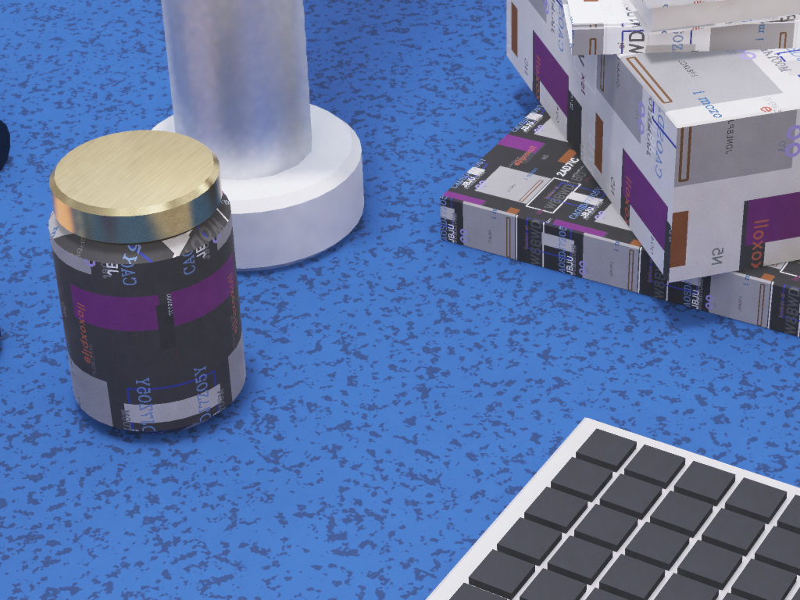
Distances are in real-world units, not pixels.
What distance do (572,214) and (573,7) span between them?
87 millimetres

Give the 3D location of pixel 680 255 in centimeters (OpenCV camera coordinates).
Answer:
(11.0, -1.7, 76.0)

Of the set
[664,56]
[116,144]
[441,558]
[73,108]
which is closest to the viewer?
[441,558]

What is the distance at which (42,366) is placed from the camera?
77.1 cm

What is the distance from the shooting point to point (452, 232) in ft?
2.741

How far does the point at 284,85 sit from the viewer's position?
31.72 inches

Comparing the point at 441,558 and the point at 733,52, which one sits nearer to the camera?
the point at 441,558

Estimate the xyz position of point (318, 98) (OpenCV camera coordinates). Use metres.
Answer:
(-0.040, -0.100, 0.956)

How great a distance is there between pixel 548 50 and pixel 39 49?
0.293 meters

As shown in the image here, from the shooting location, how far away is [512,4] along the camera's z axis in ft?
2.995

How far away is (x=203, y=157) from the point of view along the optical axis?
0.704 metres

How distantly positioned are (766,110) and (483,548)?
0.684 ft

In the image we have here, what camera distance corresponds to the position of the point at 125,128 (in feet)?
3.071

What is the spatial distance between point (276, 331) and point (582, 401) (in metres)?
0.131

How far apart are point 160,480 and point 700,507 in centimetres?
19.6

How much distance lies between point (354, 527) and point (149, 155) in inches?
6.08

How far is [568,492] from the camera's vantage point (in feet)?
2.204

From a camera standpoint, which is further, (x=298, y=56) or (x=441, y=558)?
(x=298, y=56)

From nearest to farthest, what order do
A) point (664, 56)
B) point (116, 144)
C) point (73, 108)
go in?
point (116, 144) < point (664, 56) < point (73, 108)

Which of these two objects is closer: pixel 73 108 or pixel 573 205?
pixel 573 205

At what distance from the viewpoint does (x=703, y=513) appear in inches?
25.86

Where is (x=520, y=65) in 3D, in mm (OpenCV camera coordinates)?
(57, -111, 916)

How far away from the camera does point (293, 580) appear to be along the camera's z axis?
66.0cm
